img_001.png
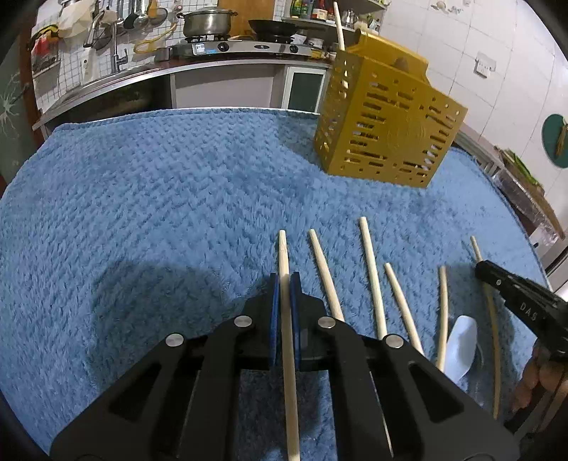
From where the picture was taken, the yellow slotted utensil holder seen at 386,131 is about 18.7 centimeters away.
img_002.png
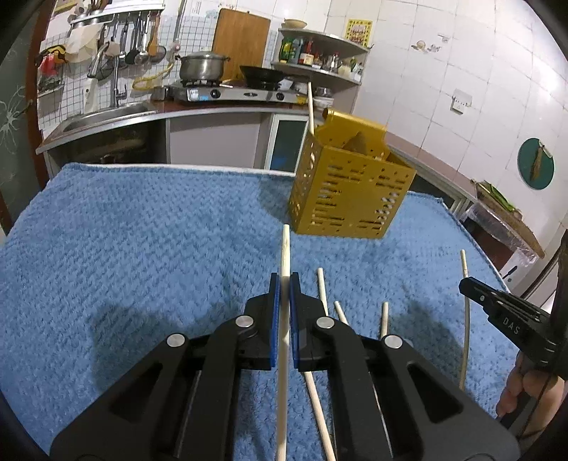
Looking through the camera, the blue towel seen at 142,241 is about 22.9 centimeters away.
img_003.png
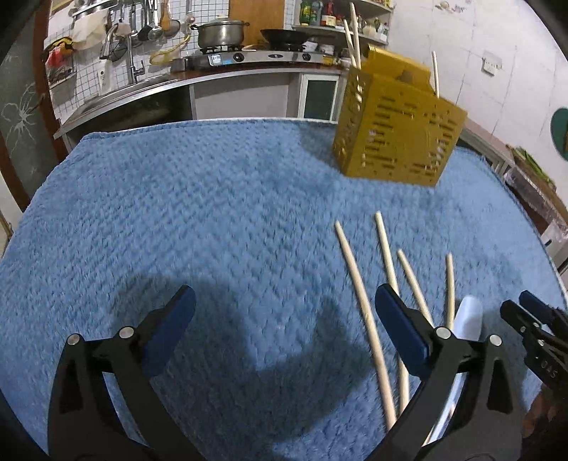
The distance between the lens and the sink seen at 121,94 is 64.1 centimeters.
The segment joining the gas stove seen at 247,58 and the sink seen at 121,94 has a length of 61.9 centimeters.
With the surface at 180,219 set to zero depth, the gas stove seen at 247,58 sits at 61.7 centimeters.
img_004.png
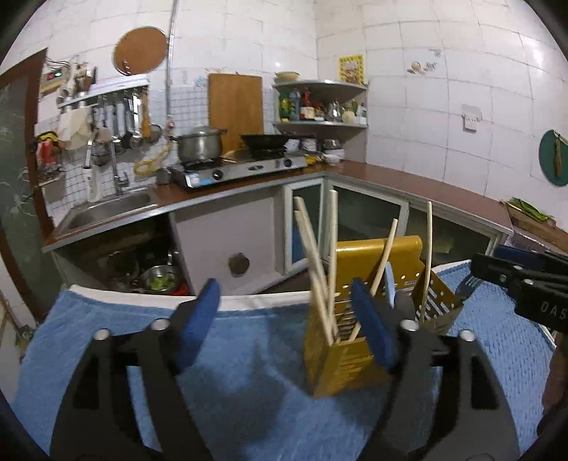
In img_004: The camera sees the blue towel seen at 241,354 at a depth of 25.3 centimeters.
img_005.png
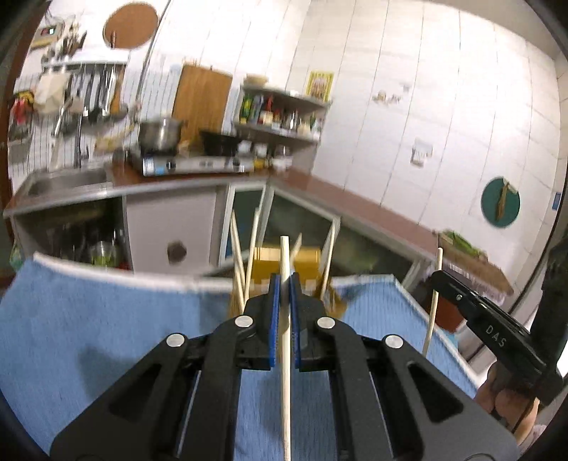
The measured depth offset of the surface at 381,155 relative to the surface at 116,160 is 45.5 centimeters.
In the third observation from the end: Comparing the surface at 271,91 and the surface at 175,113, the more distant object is the surface at 271,91.
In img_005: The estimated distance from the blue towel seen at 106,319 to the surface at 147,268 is 90.7 centimeters.
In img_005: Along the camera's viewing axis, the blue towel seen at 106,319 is 25.5 centimeters out.
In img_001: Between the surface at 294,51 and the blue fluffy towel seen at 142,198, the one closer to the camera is the blue fluffy towel seen at 142,198.
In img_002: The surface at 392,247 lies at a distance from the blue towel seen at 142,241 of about 36.4 centimeters.
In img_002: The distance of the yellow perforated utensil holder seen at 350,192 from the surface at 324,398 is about 23.5 centimeters.
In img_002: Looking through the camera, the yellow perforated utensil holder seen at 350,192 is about 27.0 centimeters away.
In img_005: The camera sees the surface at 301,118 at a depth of 168.9 centimeters.
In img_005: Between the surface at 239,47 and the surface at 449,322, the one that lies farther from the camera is the surface at 239,47.
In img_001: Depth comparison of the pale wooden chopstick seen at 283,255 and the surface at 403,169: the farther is the surface at 403,169.
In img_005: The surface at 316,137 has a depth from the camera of 169.5 centimeters.
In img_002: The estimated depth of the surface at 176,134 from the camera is 86.0 centimeters.
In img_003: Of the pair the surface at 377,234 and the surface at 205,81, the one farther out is the surface at 205,81.
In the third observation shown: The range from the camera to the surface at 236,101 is 93.5 centimeters.
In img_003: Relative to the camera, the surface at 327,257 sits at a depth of 17.3 centimeters.
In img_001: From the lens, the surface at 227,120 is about 27.7 centimeters away.
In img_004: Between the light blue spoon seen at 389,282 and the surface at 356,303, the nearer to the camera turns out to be the surface at 356,303.
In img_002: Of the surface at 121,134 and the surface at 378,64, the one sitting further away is the surface at 378,64.
